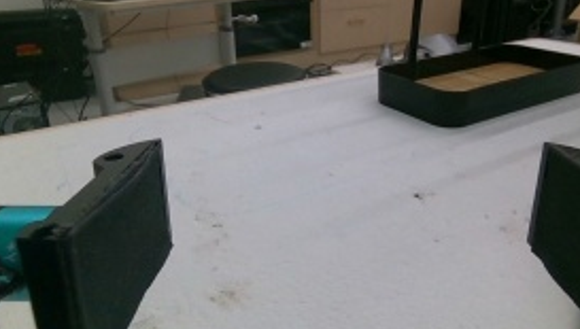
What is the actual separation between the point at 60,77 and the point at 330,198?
7.790 feet

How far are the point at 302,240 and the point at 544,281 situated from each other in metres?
0.110

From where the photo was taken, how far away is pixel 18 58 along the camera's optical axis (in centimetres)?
221.2

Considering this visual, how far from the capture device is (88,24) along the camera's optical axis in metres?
1.640

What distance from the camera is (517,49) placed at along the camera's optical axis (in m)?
0.493

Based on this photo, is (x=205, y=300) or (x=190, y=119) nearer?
(x=205, y=300)

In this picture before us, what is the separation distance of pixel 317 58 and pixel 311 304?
284.8cm

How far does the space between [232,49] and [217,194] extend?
185.8cm

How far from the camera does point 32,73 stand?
88.85 inches

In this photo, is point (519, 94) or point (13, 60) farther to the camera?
point (13, 60)

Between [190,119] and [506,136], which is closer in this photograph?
[506,136]

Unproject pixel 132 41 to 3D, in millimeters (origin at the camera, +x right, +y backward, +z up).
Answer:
(-692, -2029, 544)

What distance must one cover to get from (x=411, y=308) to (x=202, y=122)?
0.254 metres

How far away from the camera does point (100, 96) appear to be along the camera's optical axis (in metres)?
1.757

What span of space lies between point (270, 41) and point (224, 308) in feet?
8.954

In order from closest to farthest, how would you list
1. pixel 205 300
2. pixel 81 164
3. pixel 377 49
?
pixel 205 300 → pixel 81 164 → pixel 377 49

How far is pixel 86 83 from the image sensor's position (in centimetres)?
233.4

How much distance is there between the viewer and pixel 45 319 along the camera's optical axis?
6.6 cm

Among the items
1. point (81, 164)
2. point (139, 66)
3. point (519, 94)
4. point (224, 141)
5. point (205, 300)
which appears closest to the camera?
point (205, 300)

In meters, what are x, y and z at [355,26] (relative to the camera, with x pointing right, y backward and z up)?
(0.426, -2.929, 0.892)

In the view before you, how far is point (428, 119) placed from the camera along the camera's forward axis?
0.370m

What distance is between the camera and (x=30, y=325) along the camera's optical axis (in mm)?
188

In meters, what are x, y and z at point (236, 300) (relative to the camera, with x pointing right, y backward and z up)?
(-0.022, -0.197, -0.057)
